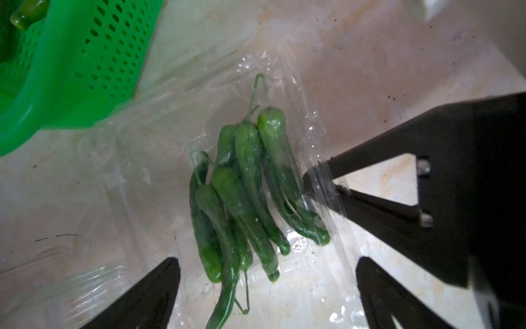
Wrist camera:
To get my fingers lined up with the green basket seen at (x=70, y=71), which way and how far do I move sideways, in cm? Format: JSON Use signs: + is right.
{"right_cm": -12.3}

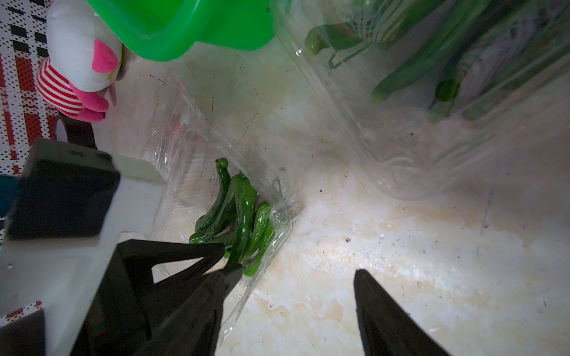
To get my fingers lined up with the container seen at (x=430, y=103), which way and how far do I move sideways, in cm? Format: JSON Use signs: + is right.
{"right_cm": 9.6}

